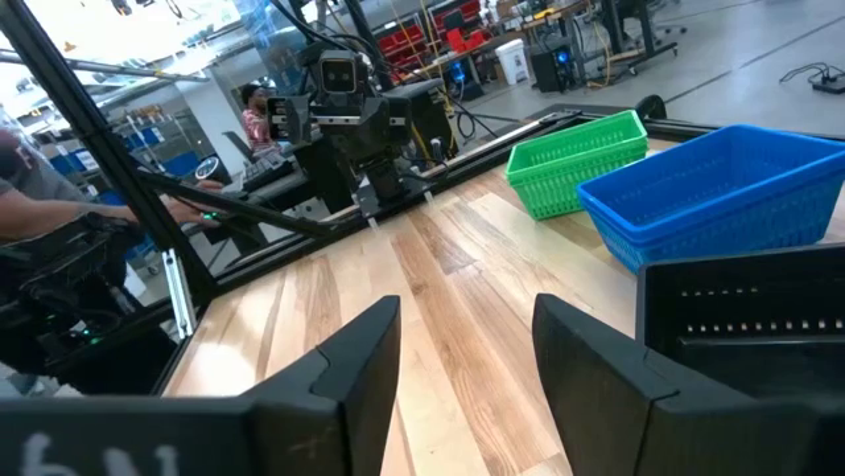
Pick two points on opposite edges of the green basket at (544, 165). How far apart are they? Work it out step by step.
Physical span: about 15.5 cm
Edges: (512, 187), (648, 146)
Span in pixels = sqrt((648 - 512)^2 + (187 - 146)^2) = 142 px
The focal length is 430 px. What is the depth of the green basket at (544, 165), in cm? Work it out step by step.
Distance from the camera = focal length * physical span / span in pixels = 430 * 15.5 / 142 = 46.9 cm
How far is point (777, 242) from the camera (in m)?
0.335
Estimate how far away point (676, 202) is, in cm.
42.3
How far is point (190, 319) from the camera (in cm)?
65.1
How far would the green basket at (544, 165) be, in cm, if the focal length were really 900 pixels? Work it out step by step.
Distance from the camera = focal length * physical span / span in pixels = 900 * 15.5 / 142 = 98.2 cm
